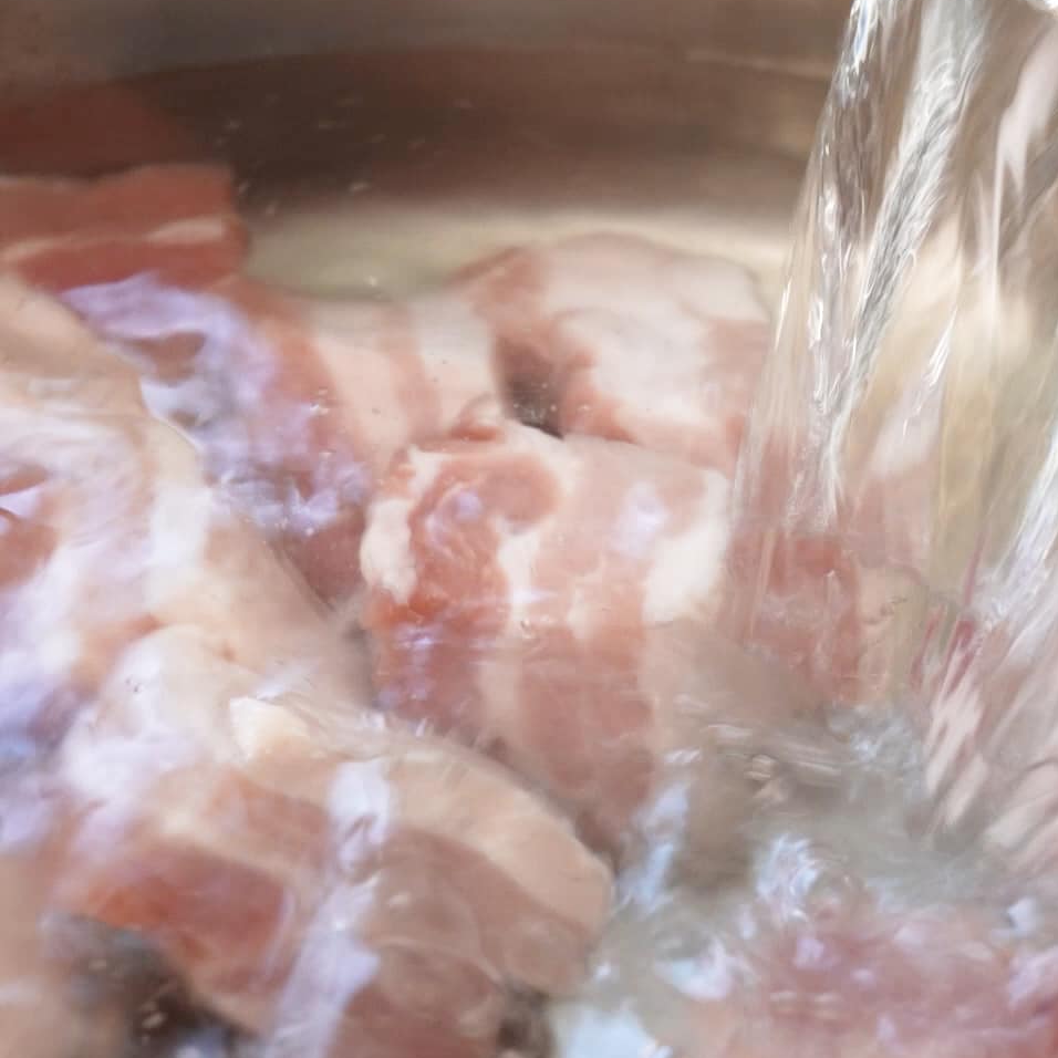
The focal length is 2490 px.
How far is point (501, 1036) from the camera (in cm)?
22.5
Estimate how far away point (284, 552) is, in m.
0.254
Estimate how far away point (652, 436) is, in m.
0.266
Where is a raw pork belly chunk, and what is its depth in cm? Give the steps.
Pixel: (322, 874)
Opposite edges: (71, 734), (556, 993)
Span in the image = √((556 − 71)² + (993 − 734)²) = 550 px
Real span ≈ 5.0 cm
Distance = focal length × real span / span in the image = 2490 × 5.0 / 550 = 22.6 cm
